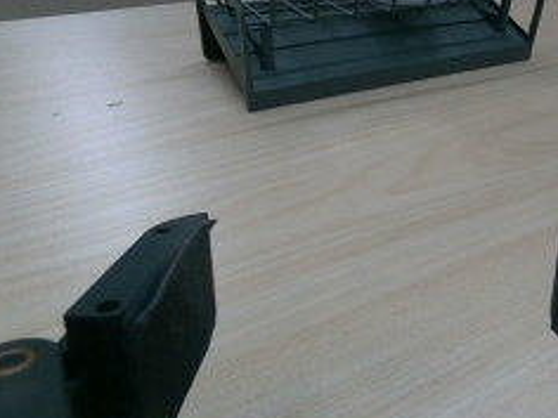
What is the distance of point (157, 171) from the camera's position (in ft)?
0.854

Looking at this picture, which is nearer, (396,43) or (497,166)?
(497,166)

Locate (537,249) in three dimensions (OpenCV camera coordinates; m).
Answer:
(0.110, 0.017, 0.205)

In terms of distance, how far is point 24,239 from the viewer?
0.726ft

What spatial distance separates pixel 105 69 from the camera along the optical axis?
14.44 inches

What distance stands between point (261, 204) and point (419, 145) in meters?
0.100

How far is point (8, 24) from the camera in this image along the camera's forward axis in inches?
17.59

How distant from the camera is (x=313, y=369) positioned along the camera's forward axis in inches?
6.45

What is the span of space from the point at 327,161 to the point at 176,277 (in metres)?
0.189

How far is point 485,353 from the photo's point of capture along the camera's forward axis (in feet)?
0.541

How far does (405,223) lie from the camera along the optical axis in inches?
8.72

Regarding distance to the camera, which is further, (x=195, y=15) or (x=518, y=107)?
(x=195, y=15)

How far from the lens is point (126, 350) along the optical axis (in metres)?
0.068

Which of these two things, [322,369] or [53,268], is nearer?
[322,369]

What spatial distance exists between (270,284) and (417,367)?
0.062 meters

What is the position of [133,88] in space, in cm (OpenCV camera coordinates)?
(-9.1, -7.7, 34.0)

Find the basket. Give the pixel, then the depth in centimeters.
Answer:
(362, 5), 37.2 centimeters

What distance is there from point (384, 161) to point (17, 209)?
0.561 ft
